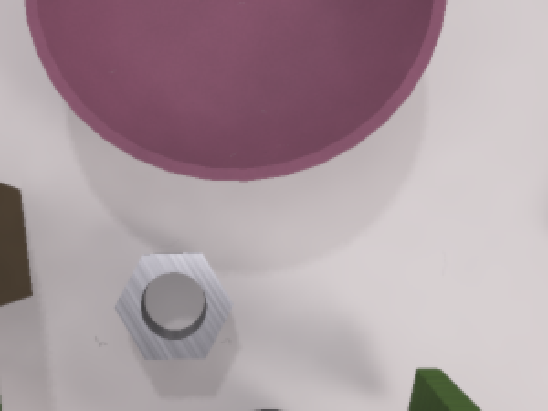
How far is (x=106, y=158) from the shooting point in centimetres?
12.3

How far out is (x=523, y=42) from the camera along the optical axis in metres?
0.151

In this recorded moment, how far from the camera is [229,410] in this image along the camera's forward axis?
12.5cm

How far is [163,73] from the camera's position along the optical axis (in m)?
0.125

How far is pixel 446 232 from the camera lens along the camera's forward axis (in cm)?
14.1

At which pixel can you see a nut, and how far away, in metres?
(174,338), 0.111 metres

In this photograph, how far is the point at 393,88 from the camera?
0.118 metres

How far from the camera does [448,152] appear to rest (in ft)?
0.471

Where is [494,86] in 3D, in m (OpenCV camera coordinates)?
(0.059, -0.034, 0.148)

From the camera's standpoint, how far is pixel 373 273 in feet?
0.446

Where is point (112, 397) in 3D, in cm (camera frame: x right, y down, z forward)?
(-4.4, 5.2, 11.8)
